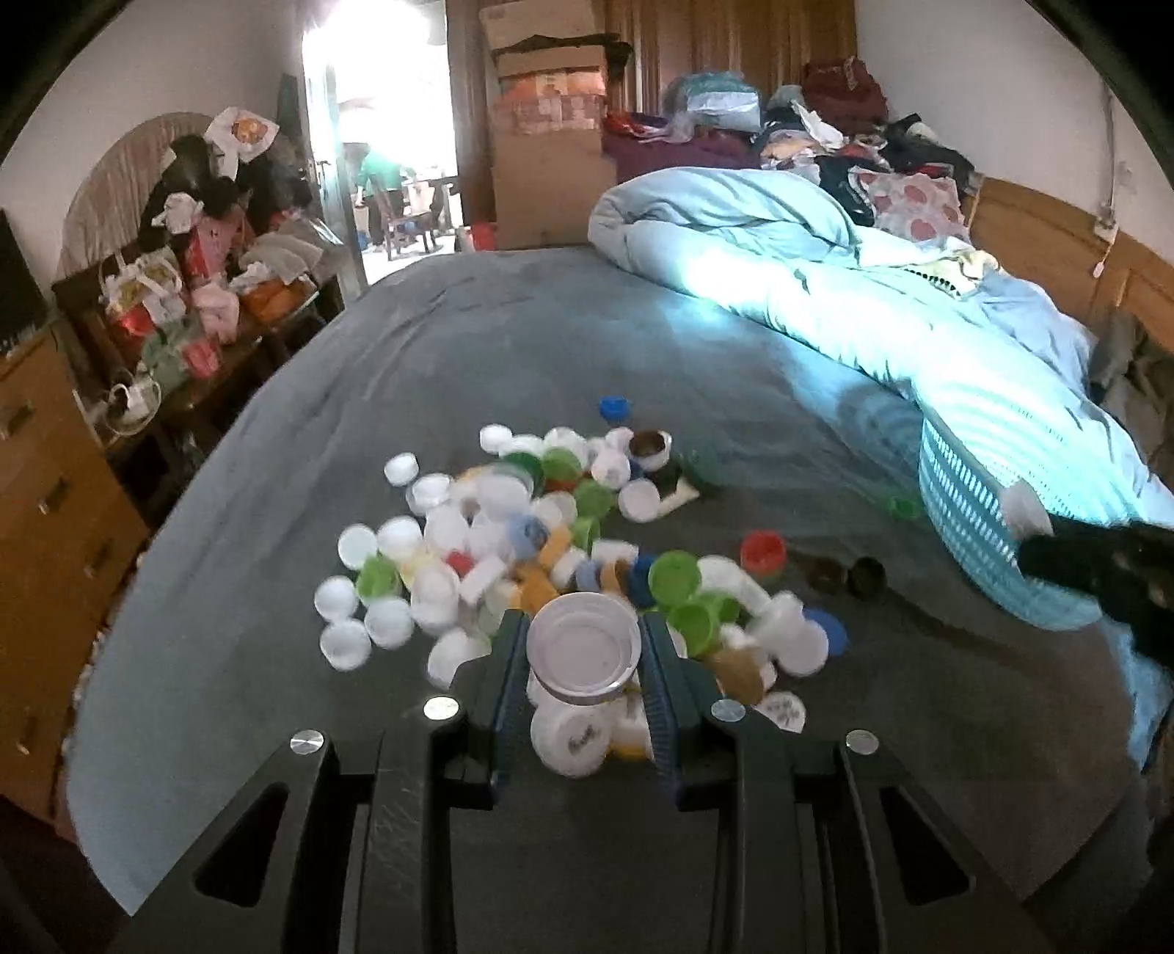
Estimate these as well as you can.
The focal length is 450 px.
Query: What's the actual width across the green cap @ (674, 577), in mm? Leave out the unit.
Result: 30
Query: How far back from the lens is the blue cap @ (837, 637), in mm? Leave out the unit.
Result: 238
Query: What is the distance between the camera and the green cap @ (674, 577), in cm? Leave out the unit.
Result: 24.8
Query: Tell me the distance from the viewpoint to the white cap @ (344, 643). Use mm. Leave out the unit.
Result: 246
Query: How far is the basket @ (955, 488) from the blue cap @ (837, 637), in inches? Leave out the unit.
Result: 6.9
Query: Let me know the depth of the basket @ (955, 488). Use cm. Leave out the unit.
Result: 27.0
